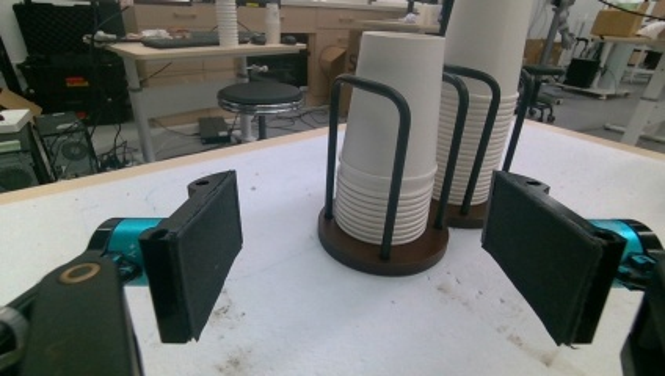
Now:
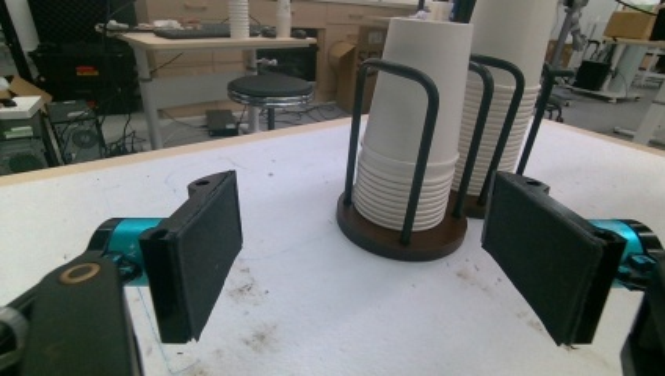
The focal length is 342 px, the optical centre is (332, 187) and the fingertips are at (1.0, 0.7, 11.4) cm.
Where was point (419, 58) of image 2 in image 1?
[391, 72]
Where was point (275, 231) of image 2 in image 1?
[255, 248]
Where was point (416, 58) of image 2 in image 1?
[388, 73]
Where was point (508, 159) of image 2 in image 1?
[490, 167]
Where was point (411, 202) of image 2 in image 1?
[389, 217]
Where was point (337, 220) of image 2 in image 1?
[319, 234]
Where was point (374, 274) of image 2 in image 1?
[353, 291]
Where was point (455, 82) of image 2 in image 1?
[429, 95]
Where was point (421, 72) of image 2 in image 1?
[391, 88]
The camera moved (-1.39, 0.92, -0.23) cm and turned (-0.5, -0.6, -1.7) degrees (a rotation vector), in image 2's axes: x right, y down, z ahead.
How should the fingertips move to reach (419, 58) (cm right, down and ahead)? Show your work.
In image 1: (391, 72)
Lens distortion: small
With the camera's turn undone = (391, 72) rotated by (0.5, 0.6, 1.7) degrees = (398, 70)
Parallax in x = 398 - 419 = -21 px
Pixels from centre = 398 - 332 = 66 px
Depth = (focal length * move right - pixels from centre * move ahead) / parallax = (342 * (-1.39) - 66 * (-0.23)) / (-21) = (-475.38 - (-15.18)) / (-21) = -460.2 / (-21) = 21.9 cm
Right of the camera = (x - centre x) * depth / focal length = (419 - 332) * 21.9 / 342 = 5.6 cm
Down from the camera = (y - centre y) * depth / focal length = (58 - 187) * 21.9 / 342 = -8.3 cm
Offset = (right, down, depth) - fingertips = (5.6, -8.3, 21.9) - (1.0, 0.7, 11.4) = (4.6, -9.0, 10.5) cm
Between the fingers? no
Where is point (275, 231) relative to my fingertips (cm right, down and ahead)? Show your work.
In image 1: (255, 248)
Lens distortion: small
With the camera's turn undone = (255, 248) rotated by (0.5, 0.6, 1.7) degrees = (257, 243)
Parallax in x = 257 - 275 = -18 px
Pixels from centre = 257 - 332 = -75 px
Depth = (focal length * move right - pixels from centre * move ahead) / parallax = (342 * (-1.39) - (-75) * (-0.23)) / (-18) = (-475.38 - 17.25) / (-18) = -492.63 / (-18) = 27.4 cm
Right of the camera = (x - centre x) * depth / focal length = (275 - 332) * 27.4 / 342 = -4.6 cm
Down from the camera = (y - centre y) * depth / focal length = (231 - 187) * 27.4 / 342 = 3.5 cm
Offset = (right, down, depth) - fingertips = (-4.6, 3.5, 27.4) - (1.0, 0.7, 11.4) = (-5.6, 2.8, 16.0) cm
Between the fingers? no
